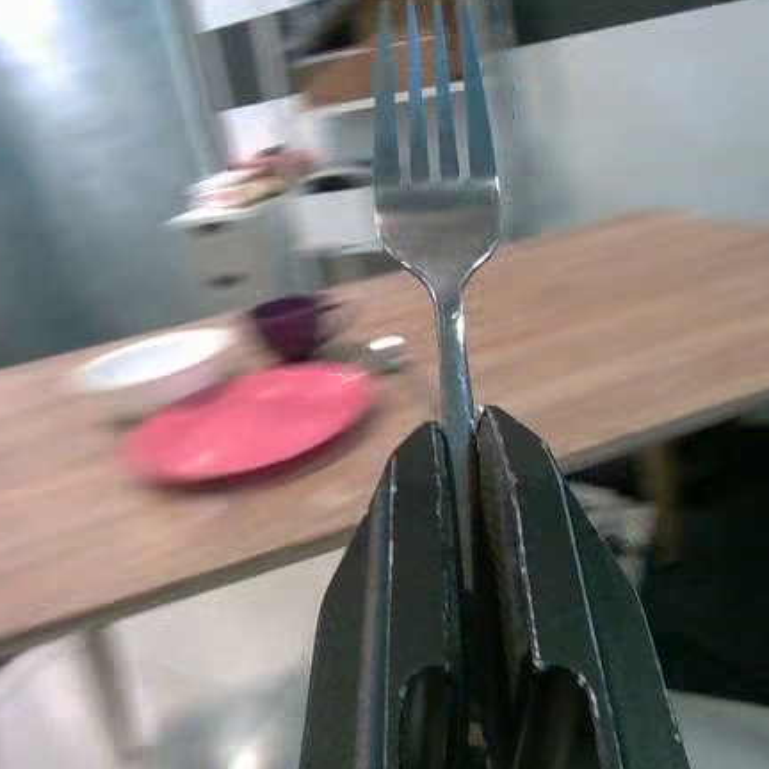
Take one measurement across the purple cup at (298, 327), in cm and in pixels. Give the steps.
True size ≈ 8.4 cm
Edges: (257, 327), (335, 327)
Size in the image = 335 - 257 = 78 px
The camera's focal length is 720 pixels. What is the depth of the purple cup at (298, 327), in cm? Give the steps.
Distance = focal length * true size / size in the image = 720 * 8.4 / 78 = 77.5 cm
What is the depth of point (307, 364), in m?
0.78
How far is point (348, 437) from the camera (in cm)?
58.0
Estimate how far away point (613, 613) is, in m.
0.07
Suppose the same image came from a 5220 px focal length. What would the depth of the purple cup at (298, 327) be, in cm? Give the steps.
Distance = focal length * true size / size in the image = 5220 * 8.4 / 78 = 562.2 cm
